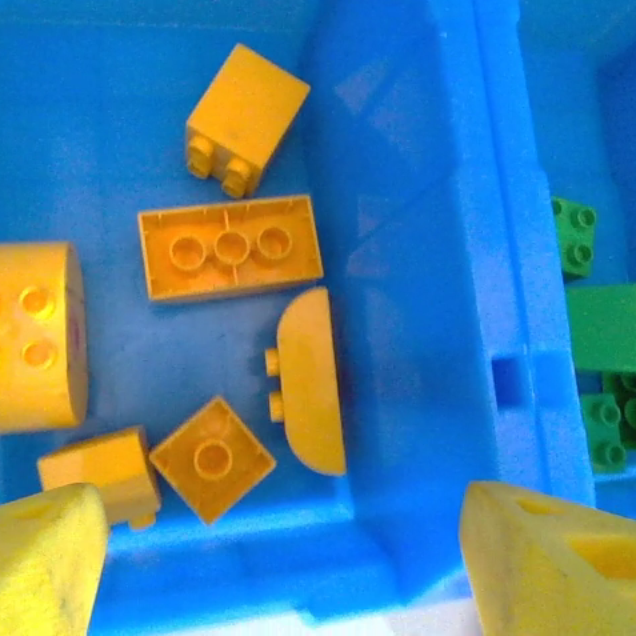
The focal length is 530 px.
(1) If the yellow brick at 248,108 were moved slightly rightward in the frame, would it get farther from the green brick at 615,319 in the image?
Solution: No.
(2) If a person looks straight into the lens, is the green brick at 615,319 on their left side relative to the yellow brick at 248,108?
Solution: Yes.
